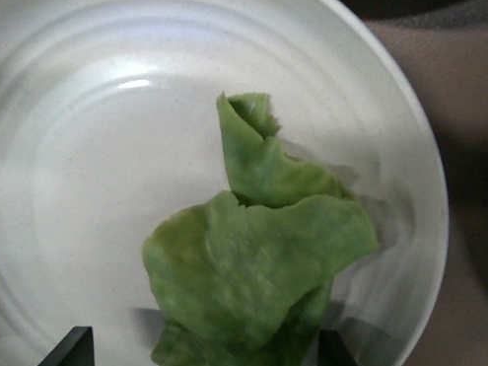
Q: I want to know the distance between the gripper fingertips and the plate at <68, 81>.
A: Around 4.7 in to the plate at <68, 81>.
